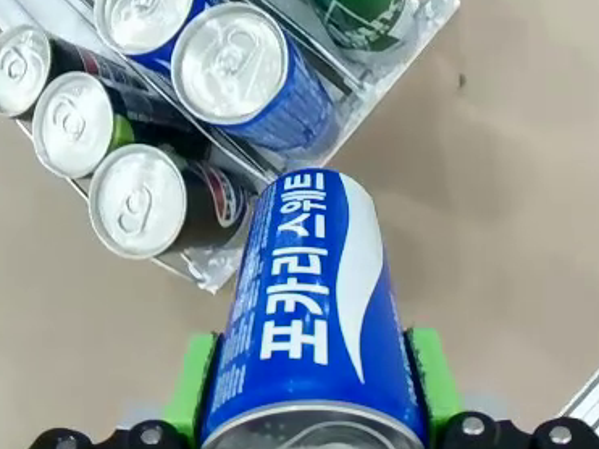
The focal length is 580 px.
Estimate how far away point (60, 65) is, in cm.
28.8
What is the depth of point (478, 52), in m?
0.36
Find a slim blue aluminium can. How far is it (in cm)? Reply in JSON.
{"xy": [315, 432], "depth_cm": 10.3}
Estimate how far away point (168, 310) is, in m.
0.39
